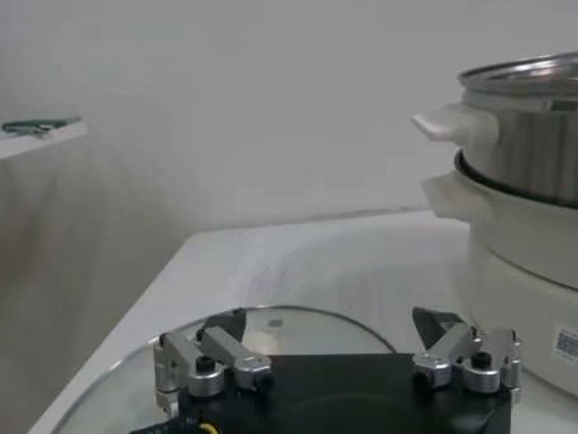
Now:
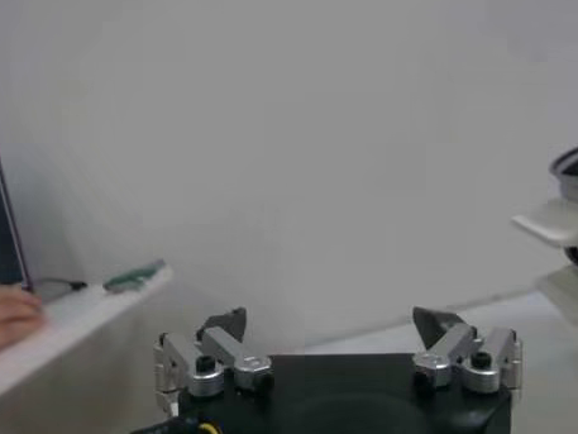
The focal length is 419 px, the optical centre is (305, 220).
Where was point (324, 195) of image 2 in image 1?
[257, 80]
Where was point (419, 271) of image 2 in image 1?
[338, 173]
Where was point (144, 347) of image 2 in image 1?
[55, 207]
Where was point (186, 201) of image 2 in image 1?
[110, 59]
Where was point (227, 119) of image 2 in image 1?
out of view
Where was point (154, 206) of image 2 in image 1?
[75, 58]
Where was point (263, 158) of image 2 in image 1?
[199, 27]
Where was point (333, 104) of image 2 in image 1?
out of view
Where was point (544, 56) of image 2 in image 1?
out of view
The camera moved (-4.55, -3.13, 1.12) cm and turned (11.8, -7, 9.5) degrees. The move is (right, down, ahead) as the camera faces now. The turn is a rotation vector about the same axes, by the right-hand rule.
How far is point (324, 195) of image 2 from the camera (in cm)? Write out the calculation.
Same point in image 1: (257, 80)
Lens distortion: small
With the camera's turn undone = (257, 80) rotated by (-11.8, 7, -9.5) degrees = (295, 177)
Parallax in x = 295 - 324 = -29 px
Pixels from centre = 295 - 305 = -10 px
Depth = (focal length * move right - pixels from centre * move ahead) / parallax = (419 * (-4.55) - (-10) * 1.12) / (-29) = (-1906.45 - (-11.2)) / (-29) = -1895.25 / (-29) = 65.4 cm
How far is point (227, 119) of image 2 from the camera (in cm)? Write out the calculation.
Same point in image 1: out of view, so can't triangulate
Estimated depth ~ 64.6 cm
